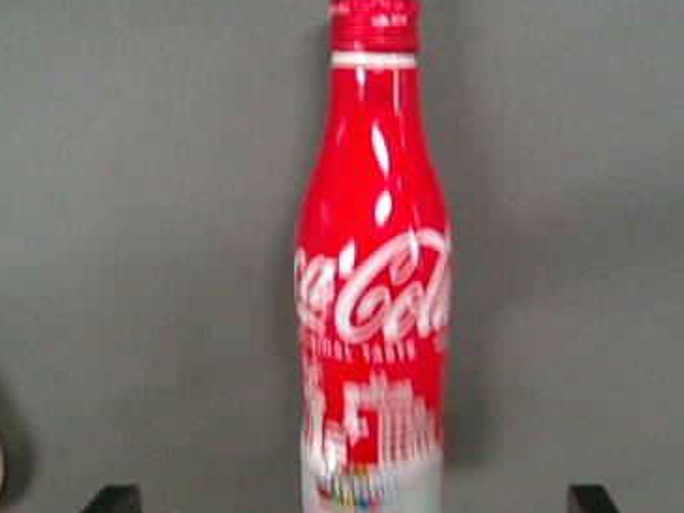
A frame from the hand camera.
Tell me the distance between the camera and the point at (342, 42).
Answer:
0.212 meters
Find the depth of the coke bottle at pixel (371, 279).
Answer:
0.211 meters
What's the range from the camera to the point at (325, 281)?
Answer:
0.215 meters
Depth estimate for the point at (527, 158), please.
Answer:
0.253 meters
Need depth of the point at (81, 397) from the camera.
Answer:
0.284 meters
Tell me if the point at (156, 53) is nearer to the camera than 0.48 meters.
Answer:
yes
